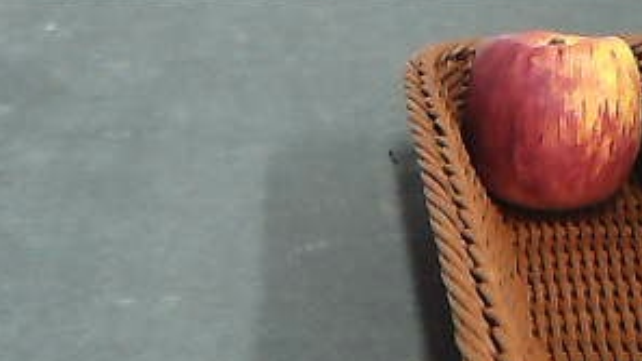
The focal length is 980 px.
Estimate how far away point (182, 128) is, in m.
0.50
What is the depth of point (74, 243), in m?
0.41
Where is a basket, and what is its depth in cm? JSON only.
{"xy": [584, 312], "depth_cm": 34.7}
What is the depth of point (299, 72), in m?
0.57
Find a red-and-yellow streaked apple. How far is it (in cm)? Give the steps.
Position in the image: (554, 100)
Edges: (463, 119), (640, 119)
Apparent span = 640 - 463 = 177 px
Actual span ≈ 6.7 cm
Depth = focal length * actual span / apparent span = 980 * 6.7 / 177 = 37.1 cm
